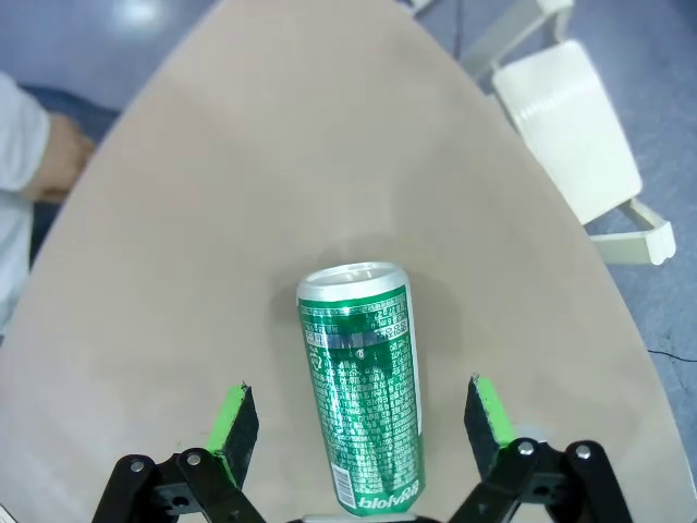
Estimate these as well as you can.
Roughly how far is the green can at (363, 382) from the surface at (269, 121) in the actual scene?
About 14.4 centimeters.

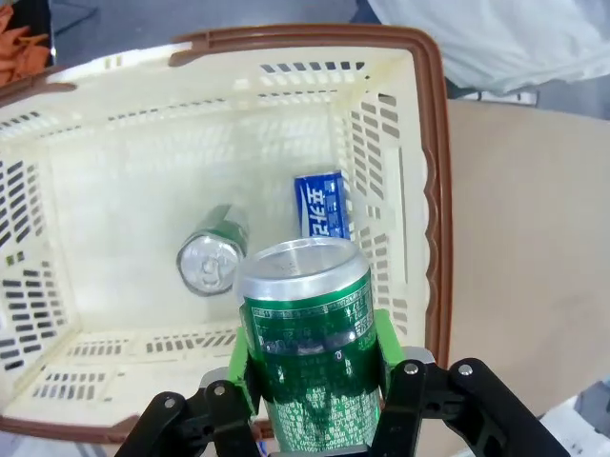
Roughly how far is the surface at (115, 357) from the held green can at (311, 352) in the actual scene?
About 29.6 centimeters.

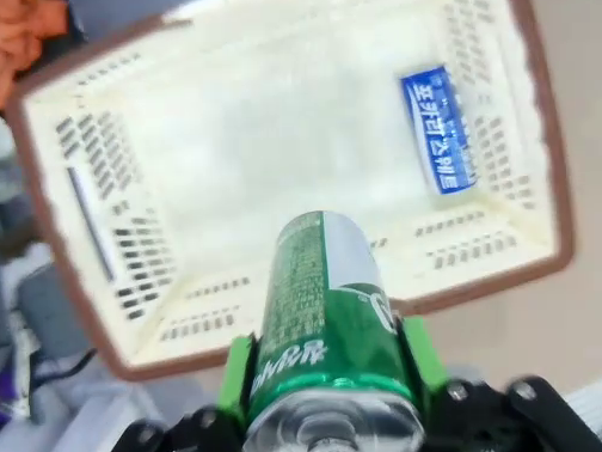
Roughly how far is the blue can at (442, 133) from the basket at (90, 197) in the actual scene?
About 34.1 centimeters.

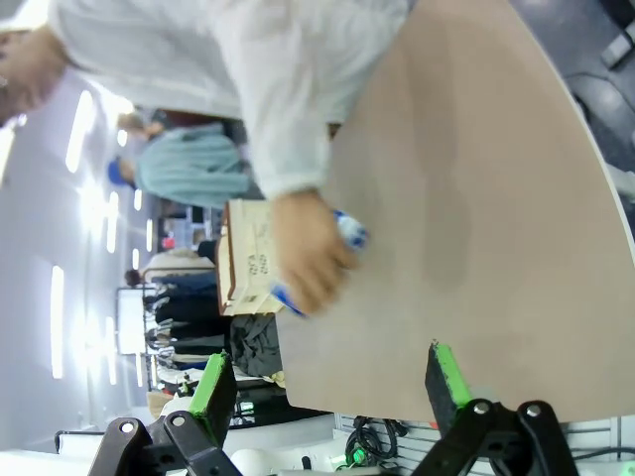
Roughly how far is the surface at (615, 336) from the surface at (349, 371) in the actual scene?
About 57.1 centimeters.

